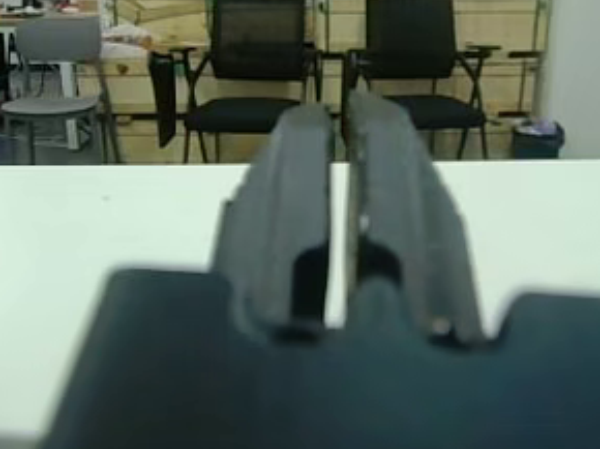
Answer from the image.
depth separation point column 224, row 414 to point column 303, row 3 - 272 cm
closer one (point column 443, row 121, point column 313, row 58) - point column 443, row 121
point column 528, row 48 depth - 278 cm
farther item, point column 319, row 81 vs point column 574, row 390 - point column 319, row 81
